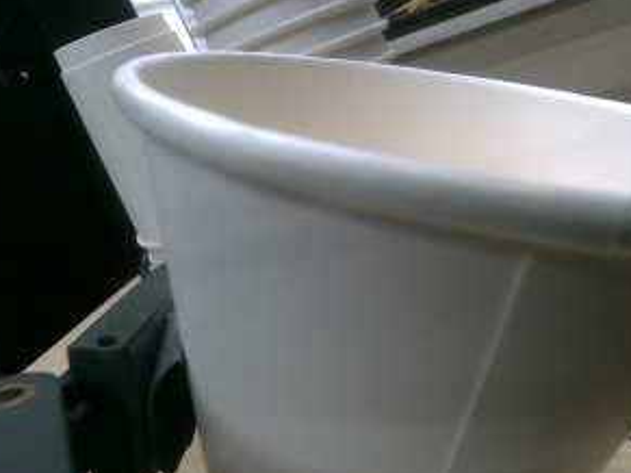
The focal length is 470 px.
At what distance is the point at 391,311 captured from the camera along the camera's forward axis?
0.147 ft

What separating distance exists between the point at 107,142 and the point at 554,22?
1477 millimetres

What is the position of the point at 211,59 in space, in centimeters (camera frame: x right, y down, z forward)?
(-1.8, -3.2, 8.7)

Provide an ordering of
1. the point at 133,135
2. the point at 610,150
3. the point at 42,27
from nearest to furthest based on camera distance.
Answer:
1. the point at 610,150
2. the point at 133,135
3. the point at 42,27

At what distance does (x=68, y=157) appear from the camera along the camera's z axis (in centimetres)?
148.3

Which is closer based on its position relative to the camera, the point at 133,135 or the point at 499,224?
the point at 499,224

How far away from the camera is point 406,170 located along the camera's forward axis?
3.7 cm

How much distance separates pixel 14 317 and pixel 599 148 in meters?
1.58

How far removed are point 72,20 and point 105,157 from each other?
4.607 feet

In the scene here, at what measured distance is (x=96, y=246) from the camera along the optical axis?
1535mm

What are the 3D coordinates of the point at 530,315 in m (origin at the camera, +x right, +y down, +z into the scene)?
(0.020, 0.007, 0.043)

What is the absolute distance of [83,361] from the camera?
6.5 centimetres

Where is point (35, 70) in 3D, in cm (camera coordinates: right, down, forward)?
(-78.8, -47.0, 140.5)

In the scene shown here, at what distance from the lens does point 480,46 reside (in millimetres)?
1458

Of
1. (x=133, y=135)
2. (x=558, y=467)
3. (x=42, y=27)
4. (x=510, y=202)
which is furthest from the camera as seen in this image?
(x=42, y=27)

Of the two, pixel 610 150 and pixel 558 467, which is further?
pixel 610 150

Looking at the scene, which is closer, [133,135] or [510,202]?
[510,202]

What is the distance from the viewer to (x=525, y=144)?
3.84 inches

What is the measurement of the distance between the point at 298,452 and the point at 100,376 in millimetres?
28

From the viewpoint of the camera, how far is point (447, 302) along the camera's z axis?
0.04 m

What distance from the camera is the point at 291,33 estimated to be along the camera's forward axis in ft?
0.66

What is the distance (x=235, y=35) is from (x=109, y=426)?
7.23 inches

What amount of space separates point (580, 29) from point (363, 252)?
161.3 cm
